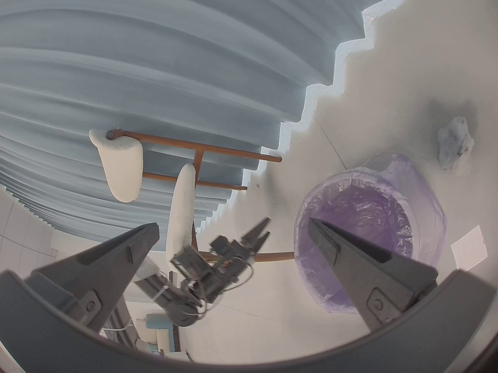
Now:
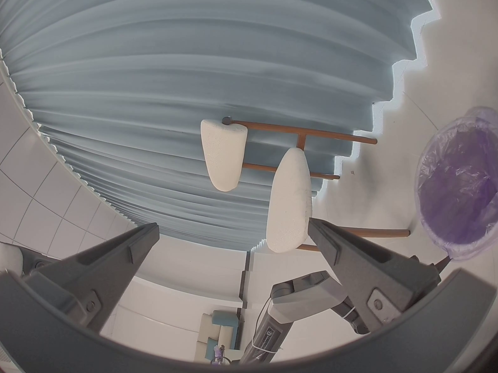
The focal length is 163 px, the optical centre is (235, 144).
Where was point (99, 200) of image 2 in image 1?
[12, 200]
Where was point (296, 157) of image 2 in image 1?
[185, 178]
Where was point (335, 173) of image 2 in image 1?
[243, 184]
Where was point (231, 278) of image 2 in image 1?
hidden
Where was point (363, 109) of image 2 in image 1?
[269, 127]
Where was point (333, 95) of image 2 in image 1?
[239, 111]
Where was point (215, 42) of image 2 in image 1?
[110, 42]
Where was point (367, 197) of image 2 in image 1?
[269, 212]
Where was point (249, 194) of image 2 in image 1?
[158, 201]
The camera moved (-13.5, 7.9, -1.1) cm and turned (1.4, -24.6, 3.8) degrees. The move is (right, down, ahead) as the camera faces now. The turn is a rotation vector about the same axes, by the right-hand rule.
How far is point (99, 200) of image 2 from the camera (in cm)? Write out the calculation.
Same point in image 1: (12, 200)
Lens distortion: too large to triangulate
Estimated depth: about 220.6 cm
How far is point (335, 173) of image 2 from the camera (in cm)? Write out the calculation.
Same point in image 1: (243, 184)
Lens distortion: too large to triangulate
Estimated depth: about 90.3 cm
